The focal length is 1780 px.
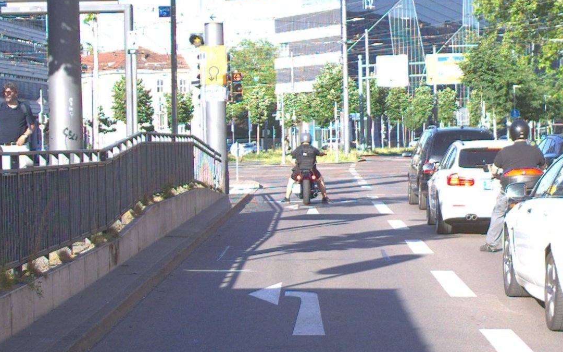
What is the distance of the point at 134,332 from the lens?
46.1ft

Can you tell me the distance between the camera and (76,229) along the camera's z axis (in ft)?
52.4

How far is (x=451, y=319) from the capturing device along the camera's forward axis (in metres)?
15.0

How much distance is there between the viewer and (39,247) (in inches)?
552

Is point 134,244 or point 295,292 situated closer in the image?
point 295,292

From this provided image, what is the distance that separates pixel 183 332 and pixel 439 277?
6.04 m

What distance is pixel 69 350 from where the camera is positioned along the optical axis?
11874 millimetres

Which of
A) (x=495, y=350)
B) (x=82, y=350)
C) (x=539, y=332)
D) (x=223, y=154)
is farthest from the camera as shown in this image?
(x=223, y=154)

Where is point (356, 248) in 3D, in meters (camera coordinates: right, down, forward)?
(1.03, 0.99, 24.52)

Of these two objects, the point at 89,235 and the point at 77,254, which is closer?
the point at 77,254

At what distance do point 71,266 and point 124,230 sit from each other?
13.0 feet

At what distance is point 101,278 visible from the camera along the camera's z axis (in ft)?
54.1

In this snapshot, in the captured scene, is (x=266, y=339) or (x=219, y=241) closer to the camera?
(x=266, y=339)

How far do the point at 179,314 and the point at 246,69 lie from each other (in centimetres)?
2449

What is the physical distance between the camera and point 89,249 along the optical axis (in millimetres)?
17251

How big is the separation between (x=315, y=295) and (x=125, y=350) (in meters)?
4.60

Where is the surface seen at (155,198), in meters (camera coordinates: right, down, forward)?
(-1.59, 0.29, 22.58)

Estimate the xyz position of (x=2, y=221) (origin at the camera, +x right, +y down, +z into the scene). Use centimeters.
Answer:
(-194, 31, 1243)

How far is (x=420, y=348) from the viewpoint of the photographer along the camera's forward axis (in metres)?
13.1

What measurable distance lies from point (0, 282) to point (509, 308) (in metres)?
5.39

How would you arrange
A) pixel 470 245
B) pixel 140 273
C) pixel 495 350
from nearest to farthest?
pixel 495 350 < pixel 140 273 < pixel 470 245

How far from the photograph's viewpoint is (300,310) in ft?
52.1

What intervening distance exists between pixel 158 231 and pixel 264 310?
615cm
